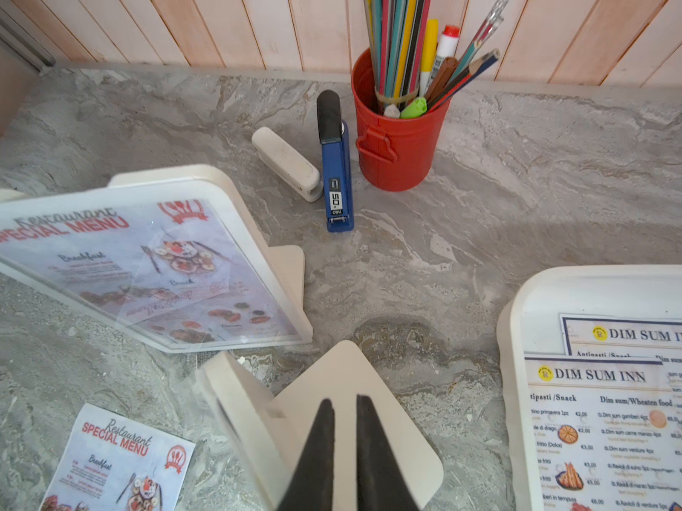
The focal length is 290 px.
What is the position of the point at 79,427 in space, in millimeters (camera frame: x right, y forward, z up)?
(-284, 320, -175)

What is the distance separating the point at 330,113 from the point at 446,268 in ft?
0.697

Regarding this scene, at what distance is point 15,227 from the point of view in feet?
0.505

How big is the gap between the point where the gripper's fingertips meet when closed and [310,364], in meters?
0.225

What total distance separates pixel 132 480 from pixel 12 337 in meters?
0.238

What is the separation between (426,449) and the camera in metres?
0.270

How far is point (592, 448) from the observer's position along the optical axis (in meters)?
0.254

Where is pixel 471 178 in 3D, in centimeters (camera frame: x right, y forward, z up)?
(16.1, 34.8, 8.9)

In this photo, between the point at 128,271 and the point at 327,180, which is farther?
the point at 327,180

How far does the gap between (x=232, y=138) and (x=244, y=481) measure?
0.392 m

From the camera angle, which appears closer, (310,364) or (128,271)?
(128,271)

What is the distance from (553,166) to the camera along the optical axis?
13.35 inches

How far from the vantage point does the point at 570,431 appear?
0.260 meters

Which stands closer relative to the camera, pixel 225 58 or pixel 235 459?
pixel 235 459

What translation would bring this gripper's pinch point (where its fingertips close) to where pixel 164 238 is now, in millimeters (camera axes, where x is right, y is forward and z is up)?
(-103, 69, 58)

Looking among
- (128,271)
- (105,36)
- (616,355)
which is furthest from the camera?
(105,36)

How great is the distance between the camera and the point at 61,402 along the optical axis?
332 mm

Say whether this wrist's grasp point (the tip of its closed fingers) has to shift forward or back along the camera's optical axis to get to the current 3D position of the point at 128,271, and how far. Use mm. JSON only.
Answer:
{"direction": "forward", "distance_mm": 93}

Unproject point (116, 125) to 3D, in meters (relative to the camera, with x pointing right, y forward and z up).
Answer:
(-0.349, 0.451, 0.189)

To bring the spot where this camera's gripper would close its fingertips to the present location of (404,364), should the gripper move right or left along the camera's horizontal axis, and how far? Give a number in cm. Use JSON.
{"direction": "right", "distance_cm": 6.3}

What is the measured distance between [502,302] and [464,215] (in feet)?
0.331

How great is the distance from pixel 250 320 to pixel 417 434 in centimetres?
18.8

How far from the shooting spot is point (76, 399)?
1.088ft

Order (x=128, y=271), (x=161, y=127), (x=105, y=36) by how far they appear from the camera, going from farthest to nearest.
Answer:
(x=105, y=36) → (x=161, y=127) → (x=128, y=271)

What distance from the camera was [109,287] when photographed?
20.6cm

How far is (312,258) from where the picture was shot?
0.344 metres

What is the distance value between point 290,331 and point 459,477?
0.660 feet
